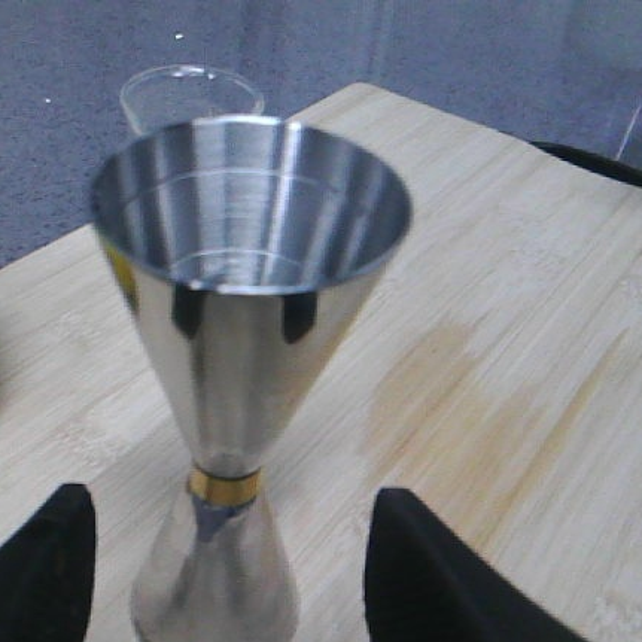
gripper line to the jigger, vertical (wrist cam) (metres; count down as positive): -0.044
the jigger forward distance from tips along the gripper's axis (metres): 0.022
